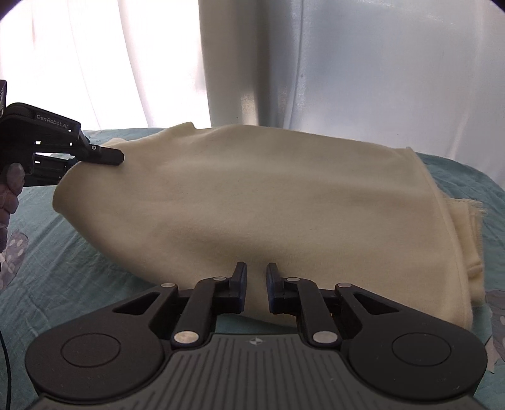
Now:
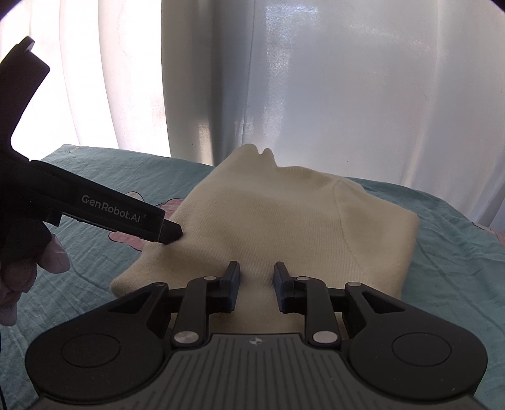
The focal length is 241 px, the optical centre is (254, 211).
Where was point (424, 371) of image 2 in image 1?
on the gripper
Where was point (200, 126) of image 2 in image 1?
[245, 99]
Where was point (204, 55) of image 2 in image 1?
[247, 24]
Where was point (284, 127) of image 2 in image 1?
[336, 98]
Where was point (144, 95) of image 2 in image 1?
[177, 69]
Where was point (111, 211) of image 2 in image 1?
moved
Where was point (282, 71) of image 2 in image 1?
[333, 42]
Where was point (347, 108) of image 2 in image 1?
[398, 81]
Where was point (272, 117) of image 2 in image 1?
[323, 88]
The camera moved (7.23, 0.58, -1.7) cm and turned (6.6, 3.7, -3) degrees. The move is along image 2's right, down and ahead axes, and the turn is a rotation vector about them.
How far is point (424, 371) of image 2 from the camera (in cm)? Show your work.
In image 1: it moves with the camera, so can't triangulate
Depth ≈ 3.5 cm
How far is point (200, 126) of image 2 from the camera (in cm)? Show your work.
In image 1: (245, 99)
Lens distortion: too large to triangulate
Depth ≈ 43.5 cm
